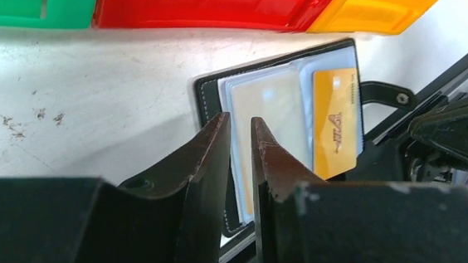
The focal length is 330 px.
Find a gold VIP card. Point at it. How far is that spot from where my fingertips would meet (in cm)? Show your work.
Where the fingertips would meet: pixel (239, 122), depth: about 14.9 cm
Gold VIP card: pixel (336, 101), depth: about 25.8 cm
Ahead = object depth - fingertip depth = 25.8 - 14.9 = 10.9 cm
Right of the fingertips: about 7.3 cm
Down from the fingertips: about -0.4 cm
Straight-line distance = sqrt(ahead^2 + right^2 + down^2) = sqrt(10.9^2 + 7.3^2 + (-0.4)^2) = 13.1 cm
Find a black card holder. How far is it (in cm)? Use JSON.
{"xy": [372, 91], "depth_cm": 30.3}
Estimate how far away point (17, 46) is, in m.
0.14
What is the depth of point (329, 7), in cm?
18.6
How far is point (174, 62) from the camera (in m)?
0.18
